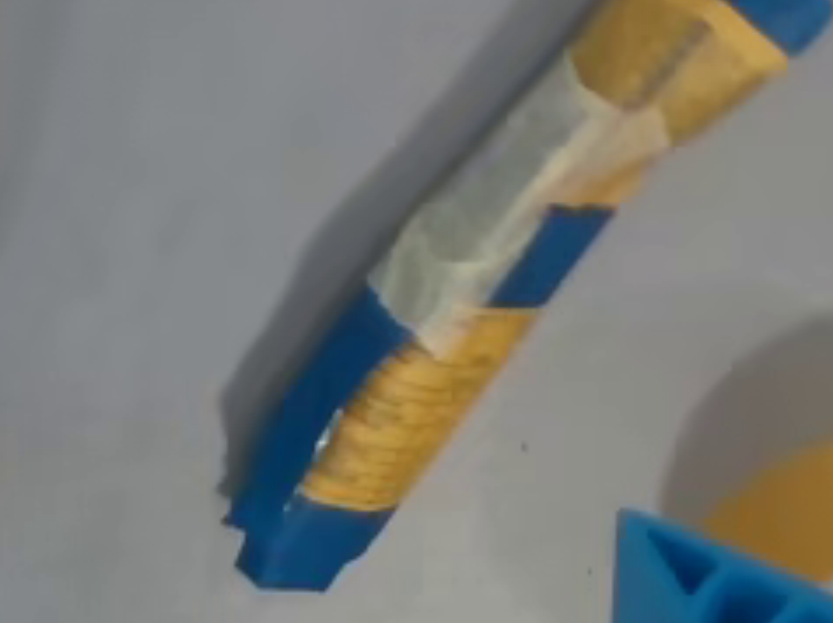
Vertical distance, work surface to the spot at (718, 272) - 0.0cm
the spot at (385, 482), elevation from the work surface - 3.0cm
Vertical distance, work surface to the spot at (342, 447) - 3.6cm
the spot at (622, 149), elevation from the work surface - 3.2cm
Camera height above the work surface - 41.1cm
